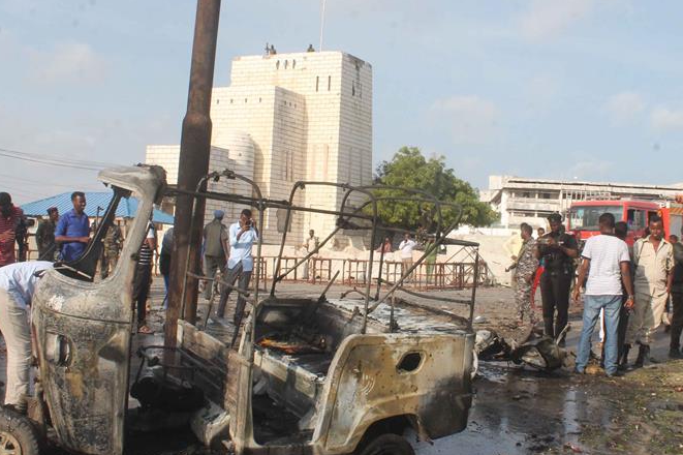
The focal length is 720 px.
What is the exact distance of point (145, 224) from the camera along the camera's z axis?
4593 millimetres

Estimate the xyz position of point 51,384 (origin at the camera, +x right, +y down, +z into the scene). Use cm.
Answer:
(-172, 93, 445)

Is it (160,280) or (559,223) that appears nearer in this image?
(559,223)

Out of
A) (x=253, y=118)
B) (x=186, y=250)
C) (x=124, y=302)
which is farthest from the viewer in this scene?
(x=253, y=118)

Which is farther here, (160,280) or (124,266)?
(160,280)

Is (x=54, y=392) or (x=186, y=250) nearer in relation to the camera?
(x=54, y=392)

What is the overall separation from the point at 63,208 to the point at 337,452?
2065 cm

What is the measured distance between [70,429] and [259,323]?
2392 mm

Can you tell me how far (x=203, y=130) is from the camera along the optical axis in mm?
6755

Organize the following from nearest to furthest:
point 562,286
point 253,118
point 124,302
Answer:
point 124,302 < point 562,286 < point 253,118

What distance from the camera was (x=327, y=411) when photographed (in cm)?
448

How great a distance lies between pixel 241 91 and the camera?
4786cm

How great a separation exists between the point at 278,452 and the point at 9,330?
7.36ft

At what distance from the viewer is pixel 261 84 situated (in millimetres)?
49299

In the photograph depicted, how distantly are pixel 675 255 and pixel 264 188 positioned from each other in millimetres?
37613

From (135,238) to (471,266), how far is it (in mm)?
20625

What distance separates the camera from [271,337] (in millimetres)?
6673

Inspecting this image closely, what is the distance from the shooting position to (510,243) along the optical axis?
1630 centimetres

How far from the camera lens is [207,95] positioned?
22.5ft

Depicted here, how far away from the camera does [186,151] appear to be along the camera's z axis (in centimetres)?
666

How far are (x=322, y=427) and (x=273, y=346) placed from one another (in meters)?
1.85

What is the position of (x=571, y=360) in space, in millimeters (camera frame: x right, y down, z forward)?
(2891, 1667, 8950)

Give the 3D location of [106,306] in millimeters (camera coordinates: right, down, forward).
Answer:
(-1369, 461, 4343)
